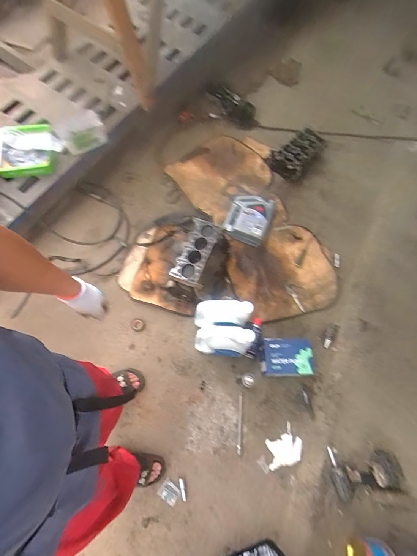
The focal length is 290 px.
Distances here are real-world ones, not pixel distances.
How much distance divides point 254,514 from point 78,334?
42.29 inches

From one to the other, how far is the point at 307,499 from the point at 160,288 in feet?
3.662

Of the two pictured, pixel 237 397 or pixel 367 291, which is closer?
pixel 237 397

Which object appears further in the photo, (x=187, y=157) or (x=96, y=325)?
(x=187, y=157)

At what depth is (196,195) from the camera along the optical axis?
1768mm

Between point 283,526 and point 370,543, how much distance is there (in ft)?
1.023

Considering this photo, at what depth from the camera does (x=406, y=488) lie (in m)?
1.183

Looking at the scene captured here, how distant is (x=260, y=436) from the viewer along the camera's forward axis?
1.267 metres

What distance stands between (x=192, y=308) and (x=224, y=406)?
474mm

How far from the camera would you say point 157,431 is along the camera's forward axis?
125.2cm

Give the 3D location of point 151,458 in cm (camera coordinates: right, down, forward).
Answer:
(-23.4, 74.1, 118.1)

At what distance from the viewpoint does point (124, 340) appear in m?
1.375

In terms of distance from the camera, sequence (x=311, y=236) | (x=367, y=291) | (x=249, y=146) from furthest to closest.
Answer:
1. (x=249, y=146)
2. (x=311, y=236)
3. (x=367, y=291)

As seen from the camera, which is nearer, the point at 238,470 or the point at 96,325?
the point at 238,470

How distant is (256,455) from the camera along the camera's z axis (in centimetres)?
122.7

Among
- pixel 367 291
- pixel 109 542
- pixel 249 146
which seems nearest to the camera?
pixel 109 542

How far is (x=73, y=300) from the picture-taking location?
0.629 metres

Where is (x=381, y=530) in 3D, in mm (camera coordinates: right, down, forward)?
(682, 997, 1139)

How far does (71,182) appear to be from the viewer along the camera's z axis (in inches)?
69.42

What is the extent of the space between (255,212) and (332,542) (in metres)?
1.465

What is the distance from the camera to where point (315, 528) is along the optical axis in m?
1.139

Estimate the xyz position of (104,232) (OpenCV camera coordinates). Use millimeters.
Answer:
(-591, -259, 1634)

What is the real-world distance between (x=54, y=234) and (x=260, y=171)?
125.3 cm
